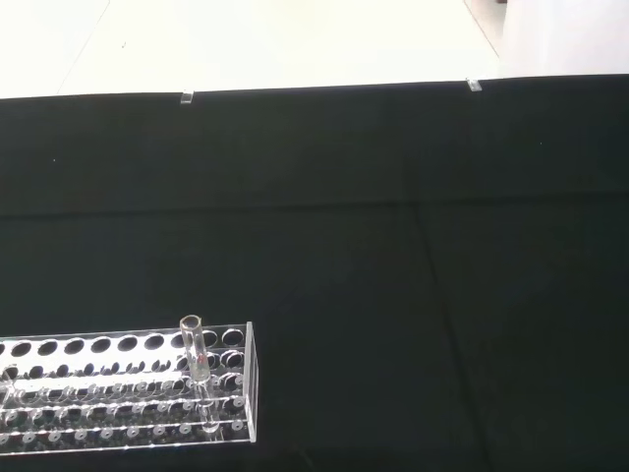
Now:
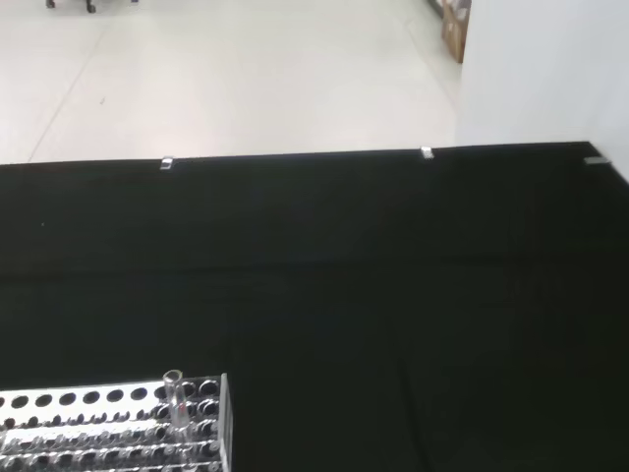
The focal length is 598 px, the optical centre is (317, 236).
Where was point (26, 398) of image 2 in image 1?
[28, 346]
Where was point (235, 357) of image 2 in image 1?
[261, 304]
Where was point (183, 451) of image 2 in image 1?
[203, 407]
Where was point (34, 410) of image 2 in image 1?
[37, 359]
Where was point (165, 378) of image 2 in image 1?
[182, 324]
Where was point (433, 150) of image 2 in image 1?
[480, 82]
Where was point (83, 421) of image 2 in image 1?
[91, 372]
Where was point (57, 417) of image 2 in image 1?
[63, 367]
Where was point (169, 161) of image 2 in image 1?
[190, 95]
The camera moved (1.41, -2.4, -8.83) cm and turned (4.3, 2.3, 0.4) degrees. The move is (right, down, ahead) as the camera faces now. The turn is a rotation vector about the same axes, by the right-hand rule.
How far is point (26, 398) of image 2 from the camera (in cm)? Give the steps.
Match in image 1: (28, 346)
Lens distortion: small
Without the rotation = (28, 346) rotated by (-4.3, -2.3, -0.4) degrees = (-7, 398)
Shift in x = -7 - 26 = -33 px
Pixels from centre = -7 - 317 = -324 px
Depth = (focal length * move right - pixels from centre * move ahead) / shift = (598 * 1.41 - (-324) * (-8.83)) / (-33) = (843.18 - 2860.92) / (-33) = -2017.74 / (-33) = 61.1 cm
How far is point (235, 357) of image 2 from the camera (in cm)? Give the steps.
Match in image 1: (261, 304)
Lens distortion: small
Without the rotation = (261, 304) rotated by (-4.3, -2.3, -0.4) degrees = (237, 351)
Shift in y = 351 - 357 = -6 px, too small to triangulate
Estimated depth ~ 74.4 cm
